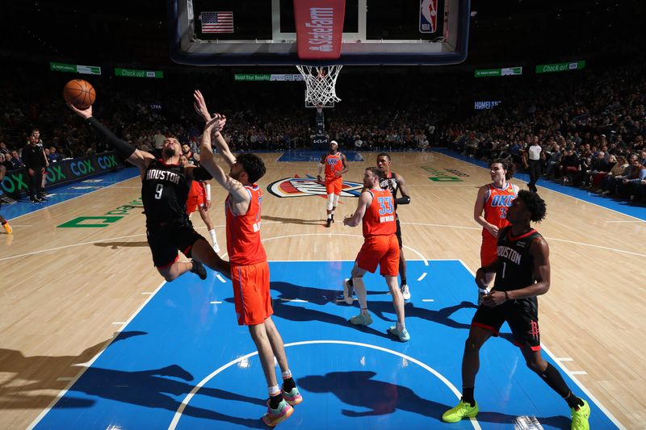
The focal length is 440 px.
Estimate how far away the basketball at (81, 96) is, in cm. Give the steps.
Opposite edges: (63, 94), (96, 94)
True size ≈ 32.4 cm
Size in pixels = 96 − 63 = 33 px
Depth = focal length × true size ÷ size in pixels = 440 × 32.4 ÷ 33 = 432.0 cm
